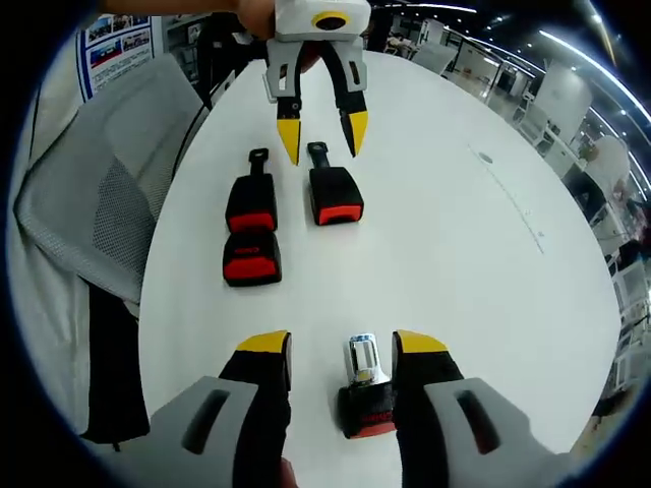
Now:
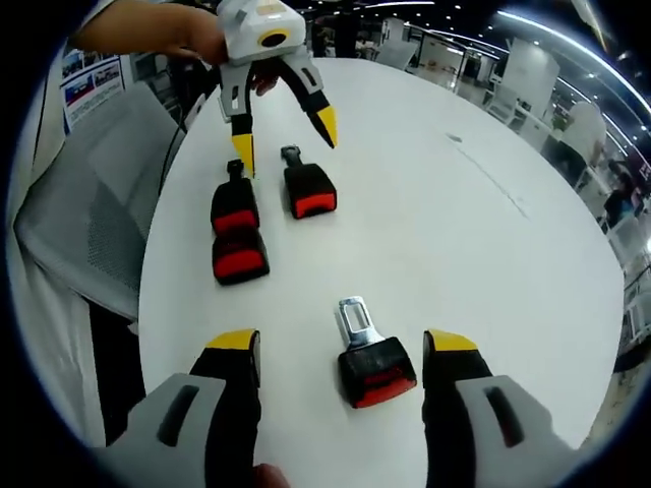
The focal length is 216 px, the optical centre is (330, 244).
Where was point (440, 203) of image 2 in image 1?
[464, 228]
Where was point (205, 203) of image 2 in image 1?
[222, 194]
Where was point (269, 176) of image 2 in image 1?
[293, 172]
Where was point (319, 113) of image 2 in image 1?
[352, 116]
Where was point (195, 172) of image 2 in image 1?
[215, 155]
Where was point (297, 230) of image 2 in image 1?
[316, 237]
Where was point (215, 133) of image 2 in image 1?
[240, 115]
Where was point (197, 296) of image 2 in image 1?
[204, 293]
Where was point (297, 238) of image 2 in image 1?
[315, 246]
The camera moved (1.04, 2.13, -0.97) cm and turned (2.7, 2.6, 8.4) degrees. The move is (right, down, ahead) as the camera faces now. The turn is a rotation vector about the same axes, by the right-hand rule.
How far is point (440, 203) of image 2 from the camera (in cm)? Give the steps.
Same point in image 1: (464, 228)
Lens distortion: too large to triangulate
Depth by eye ≈ 26.9 cm
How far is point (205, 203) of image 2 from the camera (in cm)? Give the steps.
Same point in image 1: (222, 194)
Lens distortion: too large to triangulate
Depth by eye ≈ 24.5 cm
